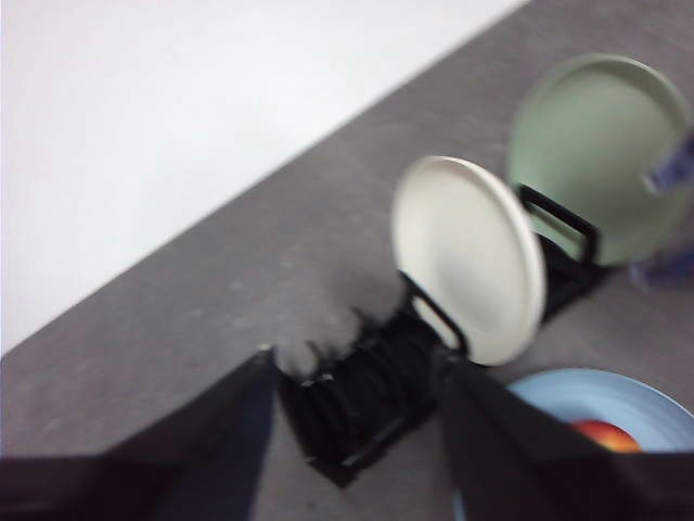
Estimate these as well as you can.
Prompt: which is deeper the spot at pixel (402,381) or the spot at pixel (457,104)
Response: spot at pixel (457,104)

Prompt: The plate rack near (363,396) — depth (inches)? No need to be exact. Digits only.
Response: 20

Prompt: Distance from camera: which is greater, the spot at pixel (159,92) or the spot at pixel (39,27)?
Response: spot at pixel (159,92)

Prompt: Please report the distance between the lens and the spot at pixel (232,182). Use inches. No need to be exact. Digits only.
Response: 33

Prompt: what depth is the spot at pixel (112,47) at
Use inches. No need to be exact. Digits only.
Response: 25

